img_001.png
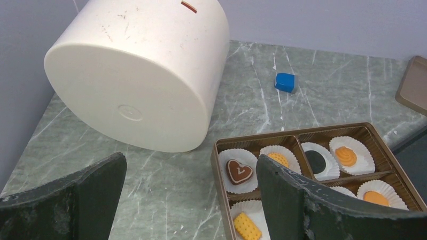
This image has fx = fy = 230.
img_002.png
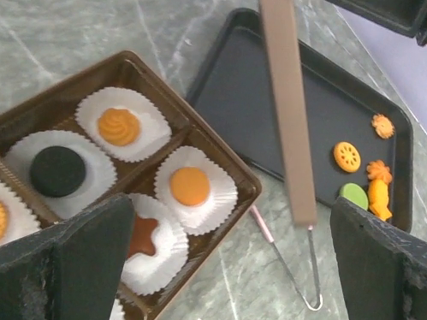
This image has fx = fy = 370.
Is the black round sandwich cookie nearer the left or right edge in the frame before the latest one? Right.
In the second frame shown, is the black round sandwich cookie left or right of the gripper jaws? Left.
